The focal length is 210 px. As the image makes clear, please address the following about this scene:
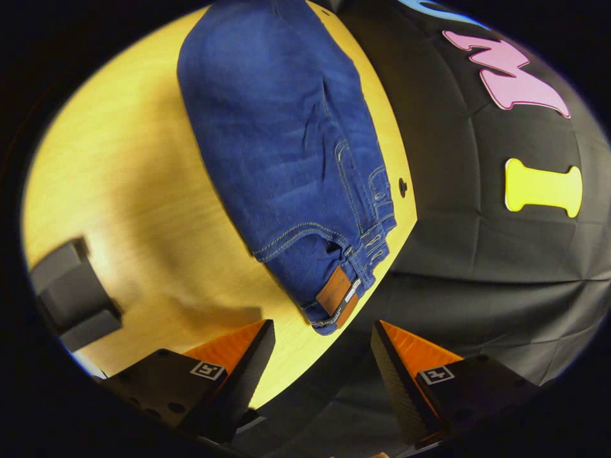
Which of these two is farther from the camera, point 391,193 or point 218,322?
point 391,193

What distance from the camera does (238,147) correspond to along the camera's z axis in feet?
0.47

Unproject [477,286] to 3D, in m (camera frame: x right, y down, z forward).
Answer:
(0.634, 0.242, 0.531)

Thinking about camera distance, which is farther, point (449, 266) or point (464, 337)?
point (449, 266)

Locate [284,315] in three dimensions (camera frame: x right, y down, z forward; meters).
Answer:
(-0.023, 0.101, 0.193)

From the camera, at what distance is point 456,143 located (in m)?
0.40

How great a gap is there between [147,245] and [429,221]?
70.8 cm

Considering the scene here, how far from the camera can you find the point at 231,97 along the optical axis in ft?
0.43

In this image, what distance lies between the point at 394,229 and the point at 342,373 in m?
0.55

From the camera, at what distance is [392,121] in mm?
466

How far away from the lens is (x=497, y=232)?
1.320 ft

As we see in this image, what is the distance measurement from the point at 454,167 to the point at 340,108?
42.5 cm

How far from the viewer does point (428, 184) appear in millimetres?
535

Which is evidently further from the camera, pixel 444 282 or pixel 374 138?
pixel 444 282

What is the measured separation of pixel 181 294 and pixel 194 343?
0.05 metres

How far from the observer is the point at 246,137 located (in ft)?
0.49

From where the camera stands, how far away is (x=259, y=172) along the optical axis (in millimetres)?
160

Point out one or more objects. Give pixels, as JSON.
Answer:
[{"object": "waist", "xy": [337, 296]}]
